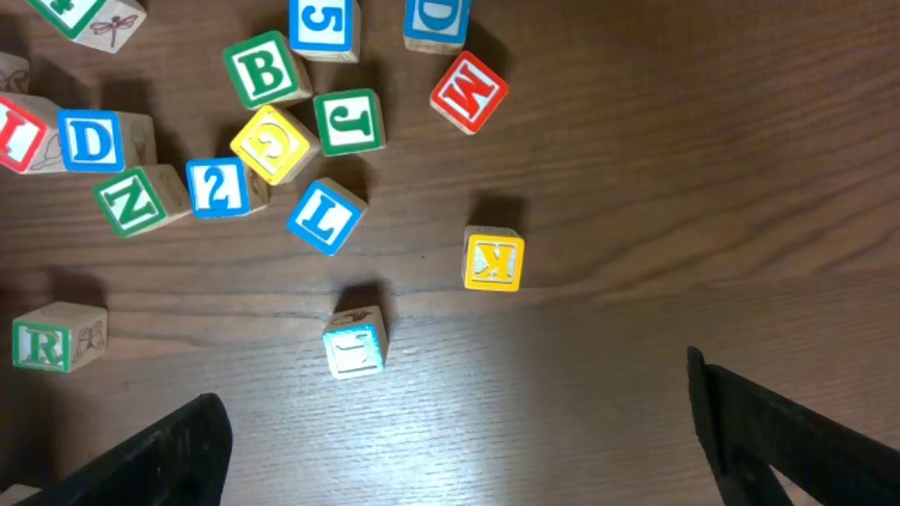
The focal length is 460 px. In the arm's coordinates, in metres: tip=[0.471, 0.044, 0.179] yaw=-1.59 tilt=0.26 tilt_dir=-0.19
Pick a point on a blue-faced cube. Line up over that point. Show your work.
Blue-faced cube: at (355, 336)
Where the gripper would land: (433, 256)
Error right in the image ~ -0.044 m
Error up in the image ~ -0.040 m
Image right, in the arm's axes = (cos(yaw), sin(yaw)) = (cos(-1.59), sin(-1.59)) = (-0.019, -1.000)
Image up, in the arm's axes = (-sin(yaw), cos(yaw)) = (1.000, -0.019)
Move = error right * image right + error up * image up = -0.044 * (-0.019, -1.000) + (-0.040) * (1.000, -0.019) = (-0.039, 0.045) m
Target = tip + move = (0.471, 0.044) + (-0.039, 0.045) = (0.432, 0.089) m
Length of the move = sqrt((-0.039)**2 + 0.045**2) = 0.060 m
Lined up to begin with (within 0.02 m)? 0.060 >= 0.02, so no
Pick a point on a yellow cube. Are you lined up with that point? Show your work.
Yellow cube: at (276, 146)
Where the gripper would land: (433, 256)
Error right in the image ~ -0.080 m
Error up in the image ~ 0.063 m
Image right, in the arm's axes = (cos(yaw), sin(yaw)) = (cos(-1.59), sin(-1.59)) = (-0.019, -1.000)
Image up, in the arm's axes = (-sin(yaw), cos(yaw)) = (1.000, -0.019)
Move = error right * image right + error up * image up = -0.080 * (-0.019, -1.000) + 0.063 * (1.000, -0.019) = (0.065, 0.079) m
Target = tip + move = (0.471, 0.044) + (0.065, 0.079) = (0.536, 0.123) m
Length of the move = sqrt(0.065**2 + 0.079**2) = 0.102 m
Lined up (within 0.02 m)? 0.102 >= 0.02, so no
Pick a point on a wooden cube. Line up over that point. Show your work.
Wooden cube: at (61, 335)
Where the gripper would land: (433, 256)
Error right in the image ~ -0.205 m
Error up in the image ~ -0.038 m
Image right, in the arm's axes = (cos(yaw), sin(yaw)) = (cos(-1.59), sin(-1.59)) = (-0.019, -1.000)
Image up, in the arm's axes = (-sin(yaw), cos(yaw)) = (1.000, -0.019)
Move = error right * image right + error up * image up = -0.205 * (-0.019, -1.000) + (-0.038) * (1.000, -0.019) = (-0.034, 0.206) m
Target = tip + move = (0.471, 0.044) + (-0.034, 0.206) = (0.437, 0.250) m
Length of the move = sqrt((-0.034)**2 + 0.206**2) = 0.209 m
Lined up to begin with (within 0.02 m)? 0.209 >= 0.02, so no
